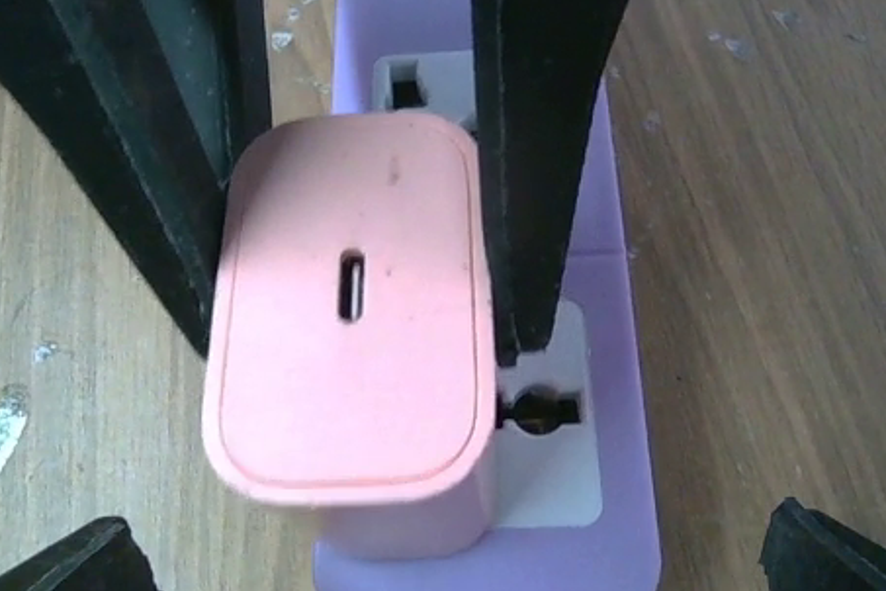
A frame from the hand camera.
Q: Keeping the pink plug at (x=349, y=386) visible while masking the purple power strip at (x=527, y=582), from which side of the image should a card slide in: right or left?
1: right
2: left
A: 1
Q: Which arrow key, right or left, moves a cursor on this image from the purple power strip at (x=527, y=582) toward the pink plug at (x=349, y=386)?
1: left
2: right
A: 1
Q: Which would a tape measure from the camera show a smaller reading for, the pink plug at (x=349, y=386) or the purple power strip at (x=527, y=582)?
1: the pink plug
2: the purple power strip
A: 1
